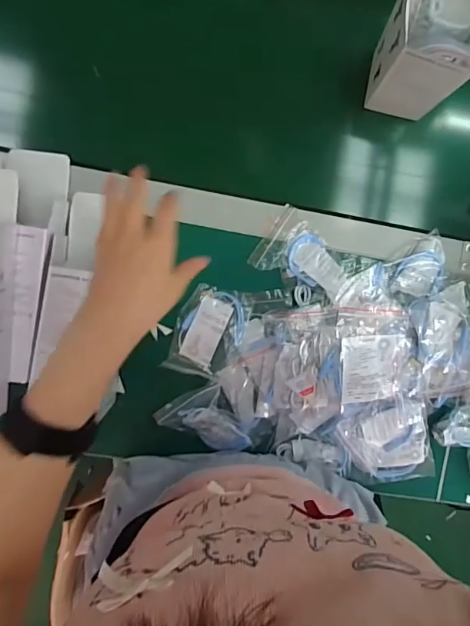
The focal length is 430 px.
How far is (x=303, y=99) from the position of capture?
2.373ft

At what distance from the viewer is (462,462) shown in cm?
53.0

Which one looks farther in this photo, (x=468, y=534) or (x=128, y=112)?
(x=468, y=534)

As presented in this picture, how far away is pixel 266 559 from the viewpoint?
24.5 cm

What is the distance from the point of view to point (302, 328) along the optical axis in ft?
1.680

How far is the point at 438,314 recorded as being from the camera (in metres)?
0.483

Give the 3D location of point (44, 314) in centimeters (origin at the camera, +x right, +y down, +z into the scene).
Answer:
(-18.5, -0.6, 50.4)

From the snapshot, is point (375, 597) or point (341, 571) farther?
point (341, 571)

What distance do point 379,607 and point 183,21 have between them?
771 mm

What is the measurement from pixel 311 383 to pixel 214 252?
193 mm

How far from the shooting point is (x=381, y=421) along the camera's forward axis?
0.514m

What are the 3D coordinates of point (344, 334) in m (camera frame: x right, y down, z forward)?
(0.128, 0.021, 0.477)

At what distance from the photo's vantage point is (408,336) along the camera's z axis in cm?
49.7

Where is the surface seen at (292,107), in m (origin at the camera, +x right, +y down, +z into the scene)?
(0.110, -0.375, 0.736)

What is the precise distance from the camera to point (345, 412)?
1.690 feet

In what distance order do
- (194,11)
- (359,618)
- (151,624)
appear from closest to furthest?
(151,624) < (359,618) < (194,11)

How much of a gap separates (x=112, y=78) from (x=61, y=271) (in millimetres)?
370

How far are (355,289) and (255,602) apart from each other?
15.23 inches

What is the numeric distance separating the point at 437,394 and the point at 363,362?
0.389 ft

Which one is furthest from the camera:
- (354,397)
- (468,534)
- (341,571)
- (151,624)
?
(468,534)

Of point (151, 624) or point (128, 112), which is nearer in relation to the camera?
point (151, 624)

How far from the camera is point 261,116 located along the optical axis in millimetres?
758

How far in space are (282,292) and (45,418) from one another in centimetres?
28.2
